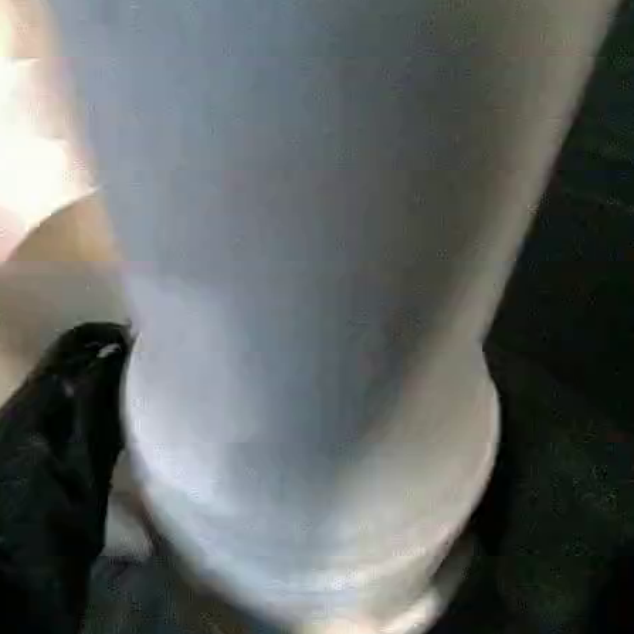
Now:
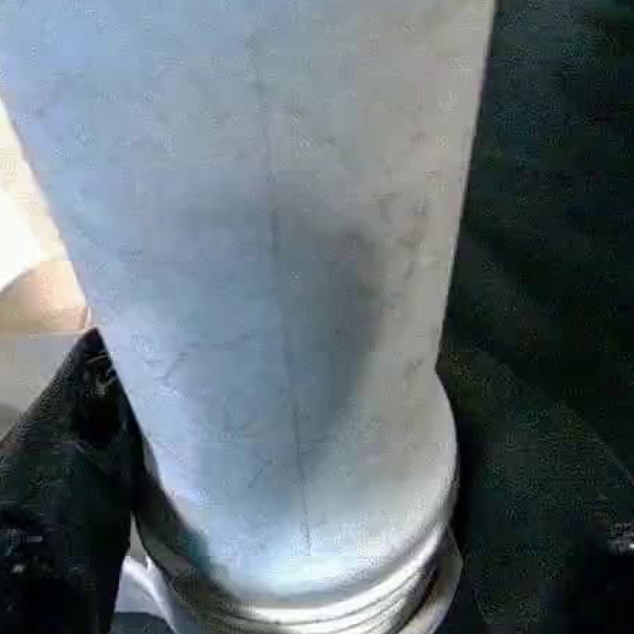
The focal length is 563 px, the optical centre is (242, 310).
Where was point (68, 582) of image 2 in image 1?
on the gripper
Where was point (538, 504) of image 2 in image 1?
on the gripper
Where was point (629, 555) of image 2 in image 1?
on the gripper
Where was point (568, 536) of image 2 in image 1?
on the gripper
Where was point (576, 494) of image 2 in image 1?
on the gripper
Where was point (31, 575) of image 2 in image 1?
on the gripper
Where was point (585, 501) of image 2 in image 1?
on the gripper
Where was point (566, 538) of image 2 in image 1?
on the gripper
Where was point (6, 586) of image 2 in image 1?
on the gripper
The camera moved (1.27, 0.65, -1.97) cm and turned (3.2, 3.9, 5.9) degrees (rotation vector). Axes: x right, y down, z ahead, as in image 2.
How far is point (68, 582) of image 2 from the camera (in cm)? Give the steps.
Match in image 1: it moves with the camera, so can't triangulate
Depth by eye ~ 6.5 cm
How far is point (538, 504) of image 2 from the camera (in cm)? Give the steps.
Match in image 1: it moves with the camera, so can't triangulate
Depth by eye ~ 6.6 cm
